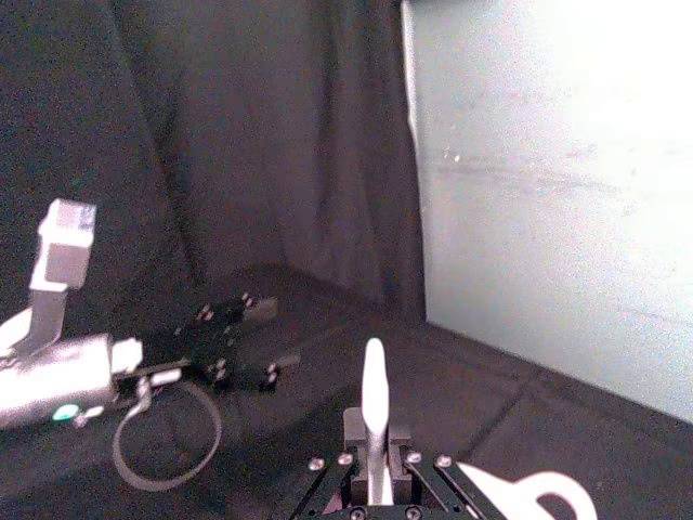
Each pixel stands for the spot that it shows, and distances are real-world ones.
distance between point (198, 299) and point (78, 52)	43.9 centimeters
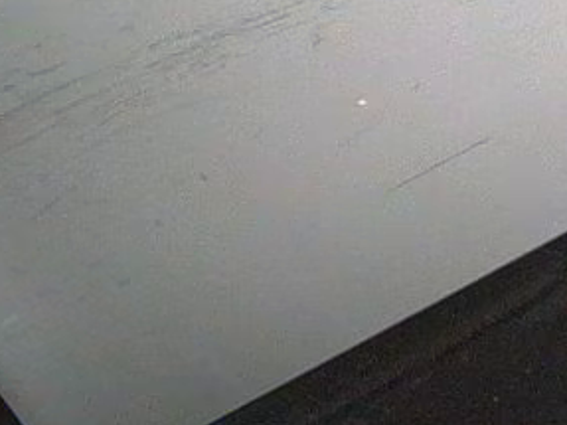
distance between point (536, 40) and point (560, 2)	4.3 centimeters
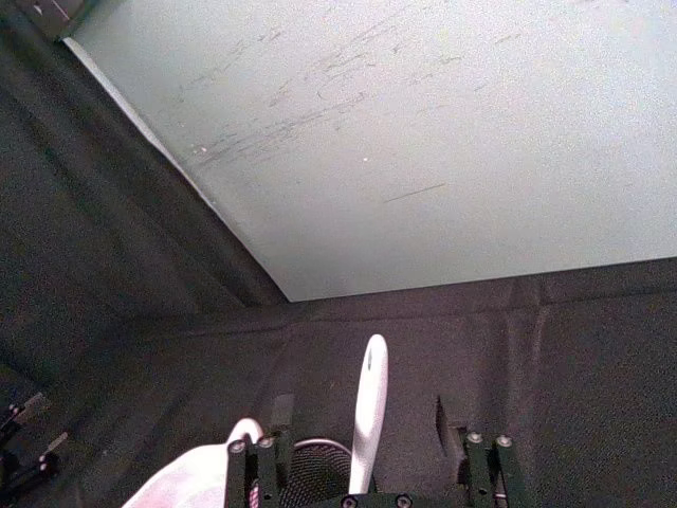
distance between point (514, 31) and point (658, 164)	27.4 centimeters
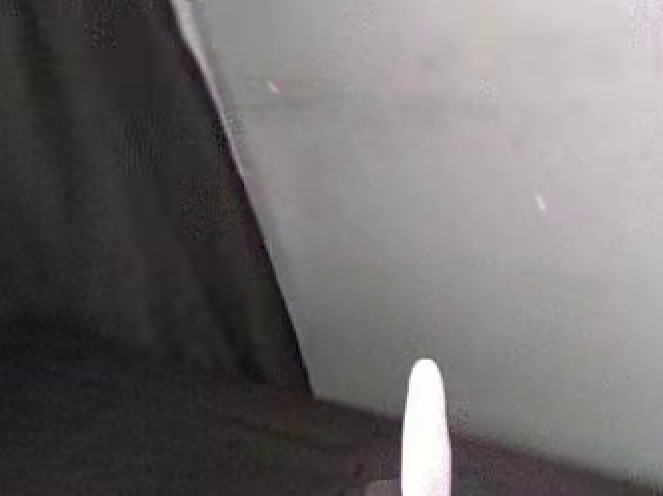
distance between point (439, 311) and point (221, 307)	31.1 centimeters
